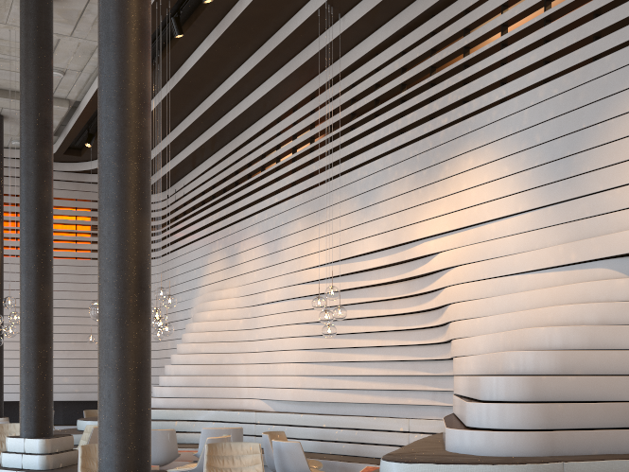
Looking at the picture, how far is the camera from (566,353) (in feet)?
18.7

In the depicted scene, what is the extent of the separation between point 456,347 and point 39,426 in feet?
16.6

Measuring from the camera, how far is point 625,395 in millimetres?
5523

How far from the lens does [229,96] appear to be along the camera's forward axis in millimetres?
13010

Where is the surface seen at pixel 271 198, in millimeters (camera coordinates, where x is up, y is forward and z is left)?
(538, 12598, 621)

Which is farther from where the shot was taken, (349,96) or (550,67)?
(349,96)

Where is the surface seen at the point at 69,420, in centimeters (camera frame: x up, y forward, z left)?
(-403, 1817, 538)

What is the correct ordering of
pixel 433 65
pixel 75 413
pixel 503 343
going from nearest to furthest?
1. pixel 503 343
2. pixel 433 65
3. pixel 75 413

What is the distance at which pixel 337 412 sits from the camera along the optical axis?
1108 centimetres

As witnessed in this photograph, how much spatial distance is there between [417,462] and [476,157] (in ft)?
12.9

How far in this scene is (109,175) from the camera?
20.1 ft

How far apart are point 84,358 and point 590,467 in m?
15.1

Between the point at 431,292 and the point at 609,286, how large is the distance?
2986 mm

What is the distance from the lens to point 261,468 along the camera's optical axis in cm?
812

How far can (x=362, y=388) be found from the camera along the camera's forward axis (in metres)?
10.6

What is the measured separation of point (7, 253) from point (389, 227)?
11.1m

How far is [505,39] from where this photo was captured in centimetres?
794

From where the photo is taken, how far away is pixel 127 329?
5.95m

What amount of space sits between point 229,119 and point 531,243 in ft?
24.1

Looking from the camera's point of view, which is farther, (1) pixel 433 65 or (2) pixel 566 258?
(1) pixel 433 65

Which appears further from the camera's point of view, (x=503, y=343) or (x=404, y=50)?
(x=404, y=50)

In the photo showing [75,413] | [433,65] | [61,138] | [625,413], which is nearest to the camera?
[625,413]

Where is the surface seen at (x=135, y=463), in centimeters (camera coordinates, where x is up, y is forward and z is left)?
(-161, 582, 128)
